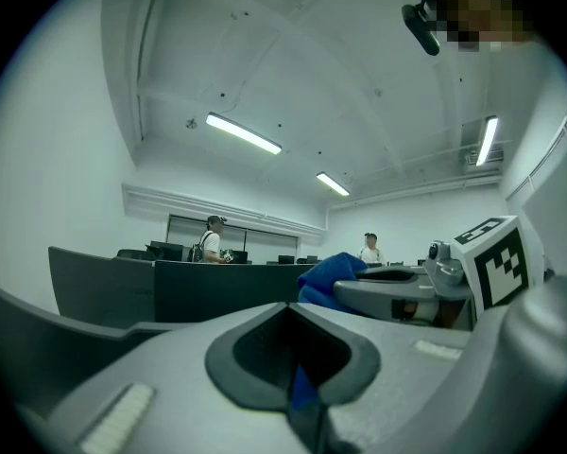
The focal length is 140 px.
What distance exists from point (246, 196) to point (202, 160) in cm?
124.6

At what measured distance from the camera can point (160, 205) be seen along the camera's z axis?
7.434 feet

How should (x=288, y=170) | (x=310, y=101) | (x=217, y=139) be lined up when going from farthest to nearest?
1. (x=288, y=170)
2. (x=217, y=139)
3. (x=310, y=101)

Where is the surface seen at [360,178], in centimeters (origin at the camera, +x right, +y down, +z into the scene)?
(203.6, -130.5, 341.4)

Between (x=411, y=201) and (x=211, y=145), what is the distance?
4.690m

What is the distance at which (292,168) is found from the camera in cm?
333.8

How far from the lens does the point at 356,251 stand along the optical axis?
3630 millimetres

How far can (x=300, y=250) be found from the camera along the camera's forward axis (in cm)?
428.2

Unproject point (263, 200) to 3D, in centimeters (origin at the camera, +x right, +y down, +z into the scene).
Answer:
(-49.9, -66.5, 345.9)

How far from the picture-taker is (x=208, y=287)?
0.263 metres

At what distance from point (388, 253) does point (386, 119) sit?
286.3cm

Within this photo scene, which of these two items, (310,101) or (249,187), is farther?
(249,187)

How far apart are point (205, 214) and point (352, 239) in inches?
147.61

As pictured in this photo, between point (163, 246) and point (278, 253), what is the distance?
9.051 feet

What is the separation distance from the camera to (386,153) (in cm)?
244.6

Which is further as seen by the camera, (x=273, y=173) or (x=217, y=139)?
(x=273, y=173)

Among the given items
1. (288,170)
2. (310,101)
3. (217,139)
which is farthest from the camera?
(288,170)

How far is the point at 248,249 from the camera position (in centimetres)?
345.3

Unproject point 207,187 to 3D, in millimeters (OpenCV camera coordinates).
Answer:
(-1576, -820, 2720)

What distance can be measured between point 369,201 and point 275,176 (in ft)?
8.521

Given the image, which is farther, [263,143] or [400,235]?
[400,235]

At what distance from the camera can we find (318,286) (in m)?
0.161

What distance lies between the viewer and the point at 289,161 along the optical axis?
3.092 m
